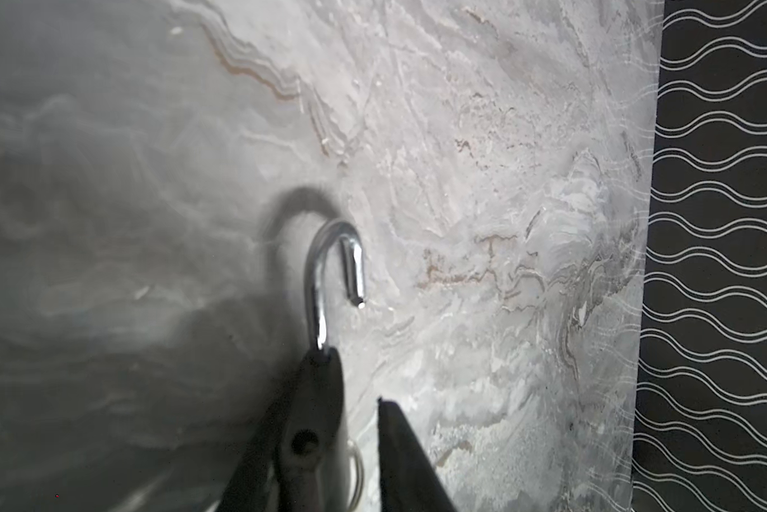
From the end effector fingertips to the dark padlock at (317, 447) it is 0.019 m.
